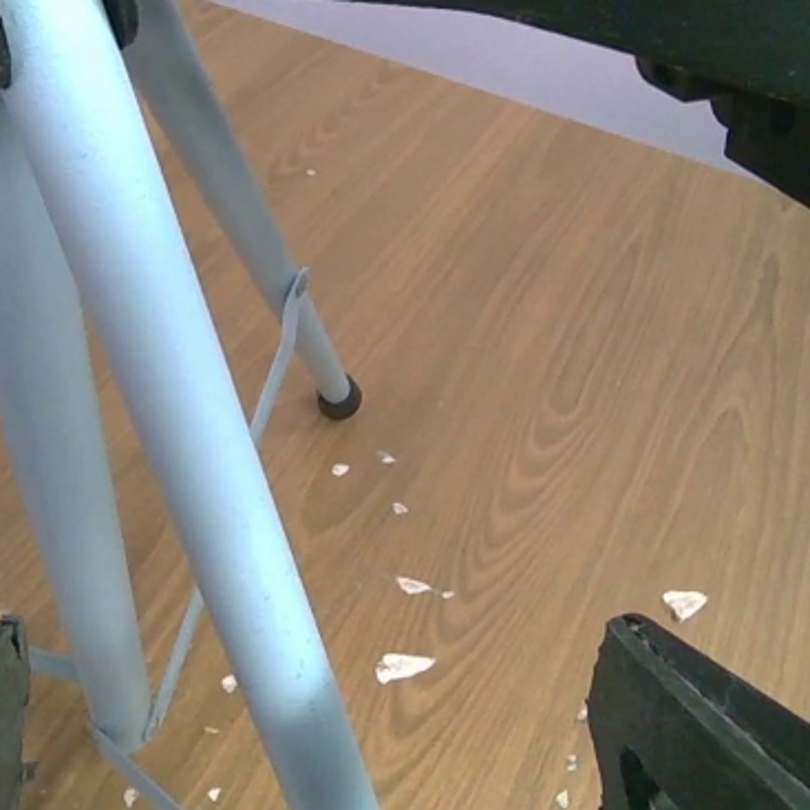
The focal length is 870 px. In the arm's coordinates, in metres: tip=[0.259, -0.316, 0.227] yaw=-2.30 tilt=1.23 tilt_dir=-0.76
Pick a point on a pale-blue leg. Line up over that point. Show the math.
Pale-blue leg: at (73, 111)
Where the gripper would land: (294, 764)
Error right in the image ≈ -0.026 m
Error up in the image ≈ 0.037 m
Image right, in the arm's axes = (cos(yaw), sin(yaw)) = (cos(-2.30), sin(-2.30)) = (-0.666, -0.746)
Image up, in the arm's axes = (-sin(yaw), cos(yaw)) = (0.746, -0.666)
Move = error right × image right + error up × image up = -0.026 × (-0.666, -0.746) + 0.037 × (0.746, -0.666) = (0.045, -0.005) m
New position = tip + move = (0.259, -0.316) + (0.045, -0.005) = (0.304, -0.321) m
Distance to move = √(0.045² + (-0.005)²) = 0.045 m
Already lined up (within 0.02 m)? 0.045 ≥ 0.02, so no
